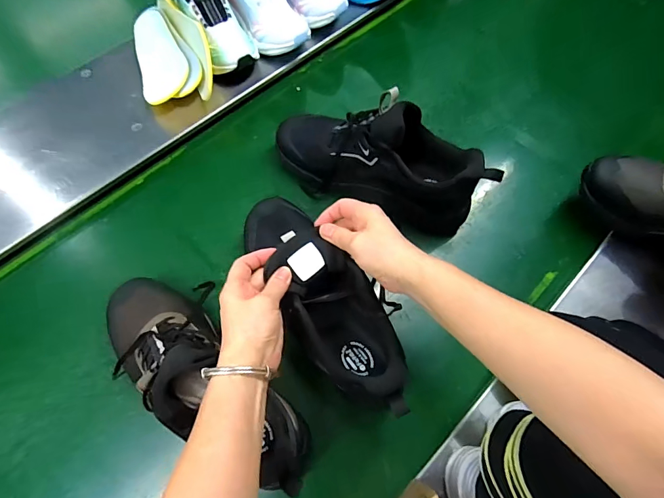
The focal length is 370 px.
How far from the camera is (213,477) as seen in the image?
0.803 ft

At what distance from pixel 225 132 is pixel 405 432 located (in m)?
0.52

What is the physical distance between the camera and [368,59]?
688 millimetres

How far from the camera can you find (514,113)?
0.64 metres

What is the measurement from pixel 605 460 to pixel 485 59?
2.241 ft

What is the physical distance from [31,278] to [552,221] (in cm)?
73.7

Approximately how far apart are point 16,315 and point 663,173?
2.787ft

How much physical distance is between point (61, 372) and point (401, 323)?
0.45 meters

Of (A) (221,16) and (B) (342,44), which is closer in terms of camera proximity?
(A) (221,16)

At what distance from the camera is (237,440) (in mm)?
270

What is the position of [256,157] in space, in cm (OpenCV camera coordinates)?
(-12.1, -14.7, 59.5)

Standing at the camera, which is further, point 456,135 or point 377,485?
point 456,135

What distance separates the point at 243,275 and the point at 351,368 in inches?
6.79

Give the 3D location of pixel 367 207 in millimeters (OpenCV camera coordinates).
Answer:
(37, -43, 381)

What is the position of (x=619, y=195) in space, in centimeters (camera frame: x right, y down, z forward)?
(38.1, -7.1, 49.4)

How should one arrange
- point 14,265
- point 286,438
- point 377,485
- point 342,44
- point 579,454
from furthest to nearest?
point 342,44, point 14,265, point 377,485, point 286,438, point 579,454

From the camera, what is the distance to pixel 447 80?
2.222ft

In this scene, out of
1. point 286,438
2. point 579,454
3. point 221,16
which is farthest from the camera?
point 221,16

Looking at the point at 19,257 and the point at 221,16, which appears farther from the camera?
the point at 221,16

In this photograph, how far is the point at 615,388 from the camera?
0.745 feet

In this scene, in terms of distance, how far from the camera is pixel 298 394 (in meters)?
0.45

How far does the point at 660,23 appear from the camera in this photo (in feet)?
3.48

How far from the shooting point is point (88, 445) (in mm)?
443
